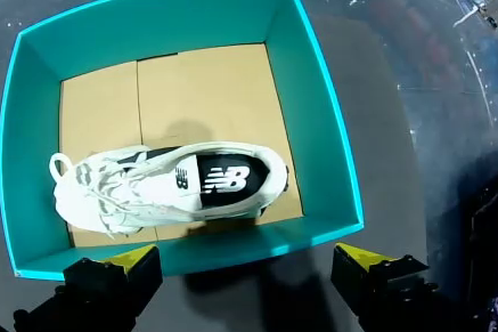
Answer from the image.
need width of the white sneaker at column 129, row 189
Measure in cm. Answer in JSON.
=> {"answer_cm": 7.3}
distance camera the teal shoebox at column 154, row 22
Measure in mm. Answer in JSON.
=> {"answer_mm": 263}
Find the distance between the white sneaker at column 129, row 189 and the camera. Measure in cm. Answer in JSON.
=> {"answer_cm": 22.9}
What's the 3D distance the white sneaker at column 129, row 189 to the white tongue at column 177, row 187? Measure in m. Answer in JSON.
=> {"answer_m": 0.057}
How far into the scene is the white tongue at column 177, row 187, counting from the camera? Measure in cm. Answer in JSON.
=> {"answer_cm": 22.1}
